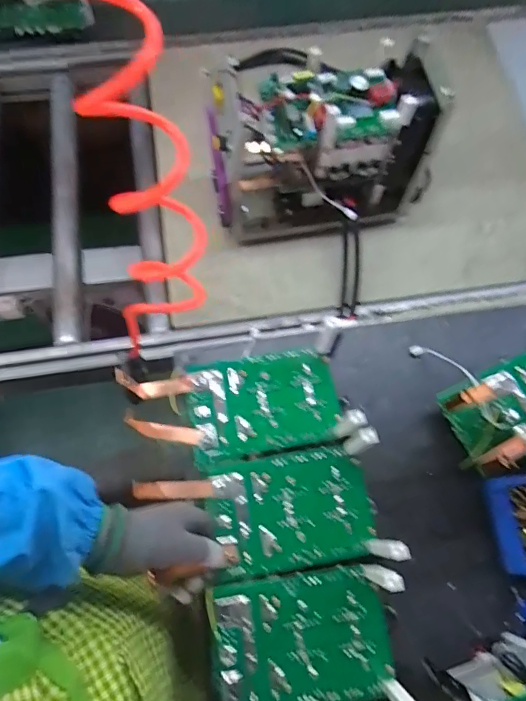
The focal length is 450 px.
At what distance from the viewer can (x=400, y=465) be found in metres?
0.62

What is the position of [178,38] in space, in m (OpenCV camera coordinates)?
(-0.164, -0.608, 0.883)

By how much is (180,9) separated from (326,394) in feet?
3.08

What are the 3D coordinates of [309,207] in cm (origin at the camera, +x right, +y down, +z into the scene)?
(7.5, -23.1, 73.1)

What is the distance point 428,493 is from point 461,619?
148 millimetres

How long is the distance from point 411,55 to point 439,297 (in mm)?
346

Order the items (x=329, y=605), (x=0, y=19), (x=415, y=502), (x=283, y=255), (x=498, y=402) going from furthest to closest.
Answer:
1. (x=0, y=19)
2. (x=283, y=255)
3. (x=415, y=502)
4. (x=498, y=402)
5. (x=329, y=605)

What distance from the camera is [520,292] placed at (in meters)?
0.72

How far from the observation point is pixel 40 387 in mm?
685

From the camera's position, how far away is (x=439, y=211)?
0.81 meters

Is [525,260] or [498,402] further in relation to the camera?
[525,260]

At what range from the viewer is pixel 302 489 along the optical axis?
489 mm

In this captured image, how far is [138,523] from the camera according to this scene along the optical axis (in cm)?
42.0

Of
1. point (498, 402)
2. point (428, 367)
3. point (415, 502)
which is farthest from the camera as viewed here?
point (428, 367)

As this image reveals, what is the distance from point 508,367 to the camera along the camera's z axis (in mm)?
538

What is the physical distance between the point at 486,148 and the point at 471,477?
68.7cm

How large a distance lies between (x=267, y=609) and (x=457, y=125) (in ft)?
3.02

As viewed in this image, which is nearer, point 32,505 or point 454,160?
point 32,505

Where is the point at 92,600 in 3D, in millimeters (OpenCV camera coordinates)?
(-164, 240, 436)

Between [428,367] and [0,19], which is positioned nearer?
[428,367]

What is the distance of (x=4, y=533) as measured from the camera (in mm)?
373

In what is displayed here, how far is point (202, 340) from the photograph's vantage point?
0.70 metres

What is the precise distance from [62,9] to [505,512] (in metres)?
1.15
